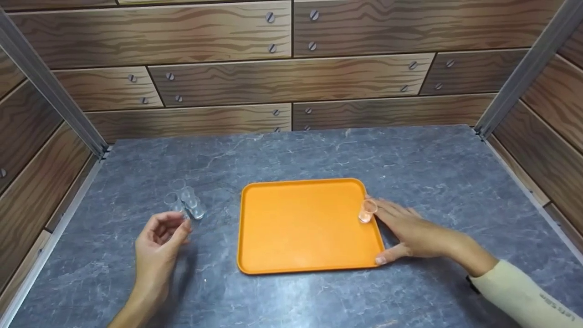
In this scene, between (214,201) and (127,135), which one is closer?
(214,201)

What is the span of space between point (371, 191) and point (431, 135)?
0.964ft

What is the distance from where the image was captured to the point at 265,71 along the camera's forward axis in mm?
621

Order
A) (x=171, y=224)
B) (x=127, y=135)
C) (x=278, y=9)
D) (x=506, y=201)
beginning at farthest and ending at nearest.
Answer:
(x=127, y=135) → (x=506, y=201) → (x=278, y=9) → (x=171, y=224)

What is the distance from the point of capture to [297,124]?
2.479 ft

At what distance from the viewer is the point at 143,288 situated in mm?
368

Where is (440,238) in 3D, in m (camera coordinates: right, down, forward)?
(0.277, 0.140, 0.435)

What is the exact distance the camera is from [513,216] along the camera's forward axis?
566mm

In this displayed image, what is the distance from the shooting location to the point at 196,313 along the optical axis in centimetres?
45.4

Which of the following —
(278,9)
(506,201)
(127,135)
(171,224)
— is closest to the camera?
(171,224)

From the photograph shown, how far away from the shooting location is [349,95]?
0.69 m

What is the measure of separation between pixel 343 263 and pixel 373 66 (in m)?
0.47

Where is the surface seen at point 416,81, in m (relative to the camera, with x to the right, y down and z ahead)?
(0.358, -0.206, 0.660)

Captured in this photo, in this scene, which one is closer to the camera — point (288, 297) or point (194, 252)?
point (288, 297)

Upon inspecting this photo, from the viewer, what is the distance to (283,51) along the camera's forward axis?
23.10 inches

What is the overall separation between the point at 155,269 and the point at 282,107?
494 millimetres

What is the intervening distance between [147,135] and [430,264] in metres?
0.82

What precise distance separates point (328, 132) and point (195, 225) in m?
0.46

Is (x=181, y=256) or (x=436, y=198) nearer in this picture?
(x=181, y=256)

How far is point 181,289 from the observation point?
1.577 feet

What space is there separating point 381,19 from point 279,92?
0.945 ft

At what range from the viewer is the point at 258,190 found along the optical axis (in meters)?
0.62

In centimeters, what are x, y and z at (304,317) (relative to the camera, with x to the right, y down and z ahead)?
(4.0, 28.6, 44.5)
